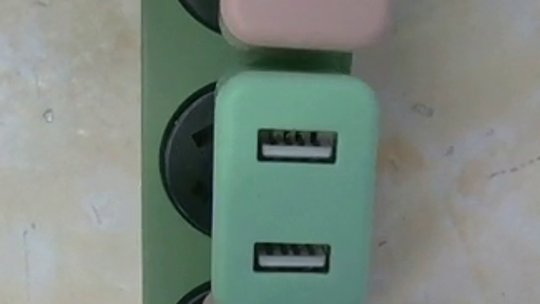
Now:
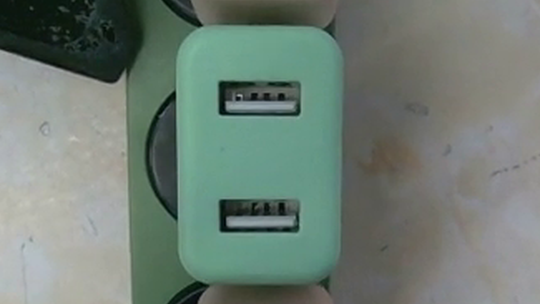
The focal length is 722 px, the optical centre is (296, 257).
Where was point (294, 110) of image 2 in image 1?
[329, 157]
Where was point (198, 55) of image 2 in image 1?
[239, 101]
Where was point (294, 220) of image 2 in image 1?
[324, 261]
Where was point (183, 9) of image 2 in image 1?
[203, 16]
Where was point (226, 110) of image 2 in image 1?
[264, 156]
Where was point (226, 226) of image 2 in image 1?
[259, 266]
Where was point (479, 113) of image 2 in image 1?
[482, 116]
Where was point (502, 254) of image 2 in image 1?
[494, 252]
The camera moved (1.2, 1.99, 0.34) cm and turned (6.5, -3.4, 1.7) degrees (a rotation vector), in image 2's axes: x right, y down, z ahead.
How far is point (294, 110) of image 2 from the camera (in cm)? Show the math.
Match in image 1: (329, 157)
Lens distortion: small
Without the rotation = (329, 157) rotated by (-6.5, 3.4, -1.7) degrees = (370, 238)
Parallax in y = 238 - 110 = 128 px
Pixels from centre = 238 - 257 = -19 px
Depth = (focal length * move down - pixels from centre * move ahead) / parallax = (722 * 1.99 - (-19) * 0.34) / 128 = (1436.78 - (-6.46)) / 128 = 1443.24 / 128 = 11.3 cm
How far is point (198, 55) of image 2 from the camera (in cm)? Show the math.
Match in image 1: (239, 101)
Lens distortion: small
Without the rotation = (239, 101) rotated by (-6.5, 3.4, -1.7) degrees = (279, 186)
Parallax in y = 186 - 55 = 131 px
Pixels from centre = 186 - 257 = -71 px
Depth = (focal length * move down - pixels from centre * move ahead) / parallax = (722 * 1.99 - (-71) * 0.34) / 131 = (1436.78 - (-24.14)) / 131 = 1460.92 / 131 = 11.2 cm
